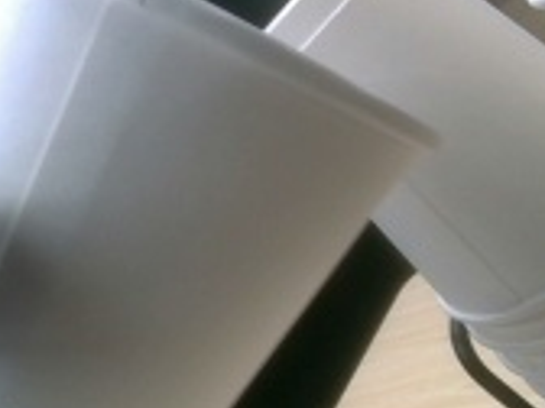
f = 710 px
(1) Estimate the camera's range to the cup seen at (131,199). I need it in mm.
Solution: 96mm
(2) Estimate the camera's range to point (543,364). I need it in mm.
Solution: 227mm
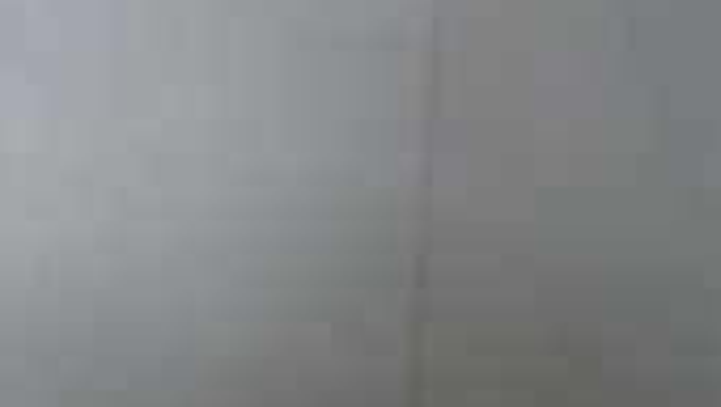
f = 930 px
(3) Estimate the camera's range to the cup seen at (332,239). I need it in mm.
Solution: 46mm
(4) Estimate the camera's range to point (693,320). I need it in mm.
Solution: 56mm
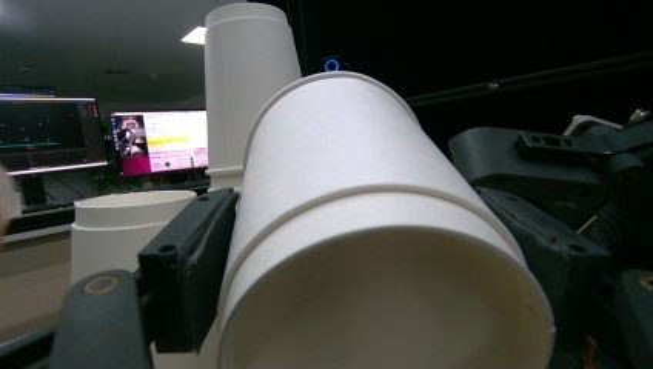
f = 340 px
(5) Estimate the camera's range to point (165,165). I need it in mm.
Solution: 1902mm
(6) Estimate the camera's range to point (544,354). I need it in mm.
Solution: 67mm
